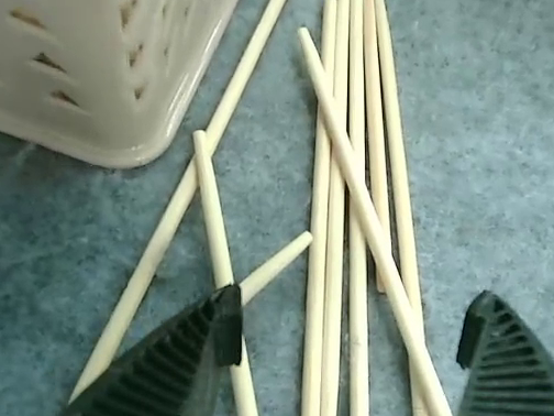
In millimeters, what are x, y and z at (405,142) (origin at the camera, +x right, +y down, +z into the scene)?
(54, -28, 209)

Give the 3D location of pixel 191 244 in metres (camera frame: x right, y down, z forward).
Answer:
(-0.031, 0.013, 0.179)

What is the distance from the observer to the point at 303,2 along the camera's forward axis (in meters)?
0.23

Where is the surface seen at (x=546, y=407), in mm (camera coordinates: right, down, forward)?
(45, 34, 84)

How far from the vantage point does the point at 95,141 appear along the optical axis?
180mm

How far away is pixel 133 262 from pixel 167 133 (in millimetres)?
52

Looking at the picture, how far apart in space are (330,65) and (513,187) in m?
0.09

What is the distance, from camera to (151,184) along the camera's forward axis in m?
0.18

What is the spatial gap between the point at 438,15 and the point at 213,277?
17.1cm

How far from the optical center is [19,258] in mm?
166

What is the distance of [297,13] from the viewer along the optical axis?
0.756 feet

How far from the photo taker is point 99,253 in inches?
6.74

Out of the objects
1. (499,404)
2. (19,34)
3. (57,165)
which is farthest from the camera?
(57,165)

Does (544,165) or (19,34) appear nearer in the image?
(19,34)

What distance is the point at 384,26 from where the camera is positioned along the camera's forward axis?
0.763 ft

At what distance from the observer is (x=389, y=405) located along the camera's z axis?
0.17 metres

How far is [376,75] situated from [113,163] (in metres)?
0.12

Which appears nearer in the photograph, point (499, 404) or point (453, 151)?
point (499, 404)

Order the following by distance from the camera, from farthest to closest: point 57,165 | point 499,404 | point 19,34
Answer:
point 57,165 > point 19,34 > point 499,404

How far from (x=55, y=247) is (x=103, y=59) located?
68 mm

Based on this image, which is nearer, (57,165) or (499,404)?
(499,404)

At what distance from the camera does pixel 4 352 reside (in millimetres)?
154

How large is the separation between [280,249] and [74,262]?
0.232 ft
